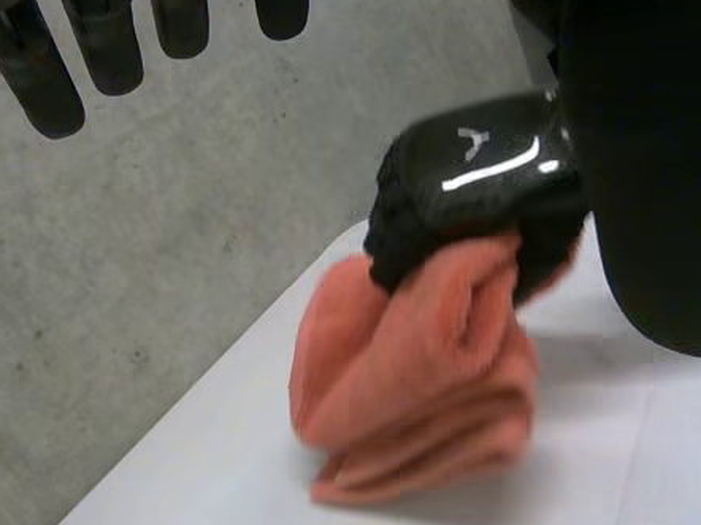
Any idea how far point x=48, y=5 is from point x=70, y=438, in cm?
About 50.2 cm.
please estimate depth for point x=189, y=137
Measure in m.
About 0.831 m.
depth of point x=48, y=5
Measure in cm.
About 70.8 cm.
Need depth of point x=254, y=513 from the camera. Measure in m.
About 0.459 m.
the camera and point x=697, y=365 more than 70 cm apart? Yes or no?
No.
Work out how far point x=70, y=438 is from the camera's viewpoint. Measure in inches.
About 25.4 in.
